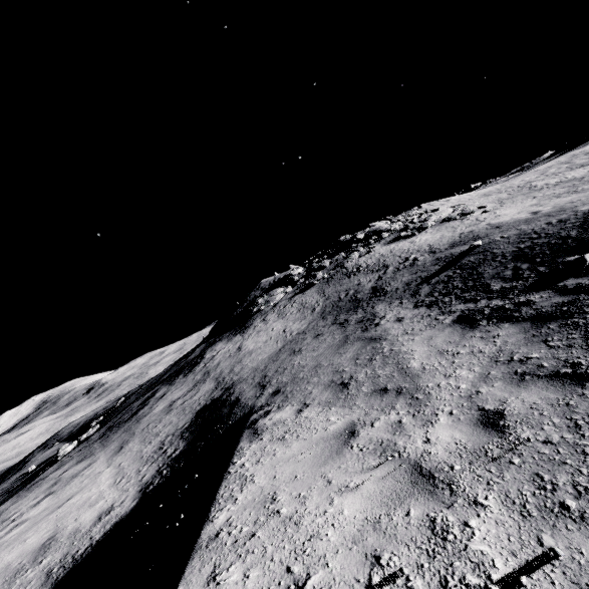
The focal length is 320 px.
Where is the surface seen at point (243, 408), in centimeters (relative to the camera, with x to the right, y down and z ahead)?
(-152, 344, 954)

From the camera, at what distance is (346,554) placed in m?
2.51

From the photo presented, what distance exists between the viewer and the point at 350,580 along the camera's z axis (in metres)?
2.27

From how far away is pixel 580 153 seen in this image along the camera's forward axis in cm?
3237

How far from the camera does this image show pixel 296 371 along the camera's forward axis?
10.1m

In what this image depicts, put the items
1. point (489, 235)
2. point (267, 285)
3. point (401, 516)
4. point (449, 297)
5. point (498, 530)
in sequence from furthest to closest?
point (267, 285)
point (489, 235)
point (449, 297)
point (401, 516)
point (498, 530)

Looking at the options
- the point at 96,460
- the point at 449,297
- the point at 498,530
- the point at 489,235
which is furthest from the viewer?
the point at 489,235

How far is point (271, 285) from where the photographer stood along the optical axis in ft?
104

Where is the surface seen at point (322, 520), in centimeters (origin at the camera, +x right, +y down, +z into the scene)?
(27, 214, 298)

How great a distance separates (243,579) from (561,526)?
2425 millimetres

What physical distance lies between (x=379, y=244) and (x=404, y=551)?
22.5m

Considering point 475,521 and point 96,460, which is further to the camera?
point 96,460

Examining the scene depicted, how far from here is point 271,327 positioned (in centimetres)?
1807

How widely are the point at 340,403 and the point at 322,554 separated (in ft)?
12.2

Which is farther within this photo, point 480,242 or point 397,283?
point 397,283

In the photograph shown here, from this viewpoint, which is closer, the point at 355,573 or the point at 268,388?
the point at 355,573

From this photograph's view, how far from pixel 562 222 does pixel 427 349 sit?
7.61 meters

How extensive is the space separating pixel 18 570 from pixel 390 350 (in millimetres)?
9399

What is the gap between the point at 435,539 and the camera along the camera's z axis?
237 centimetres

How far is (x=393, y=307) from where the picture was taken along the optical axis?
11.1m

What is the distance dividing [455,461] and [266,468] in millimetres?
2619

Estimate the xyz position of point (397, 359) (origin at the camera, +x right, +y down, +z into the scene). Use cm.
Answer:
(219, 139, 669)

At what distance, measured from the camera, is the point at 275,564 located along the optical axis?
8.68 feet
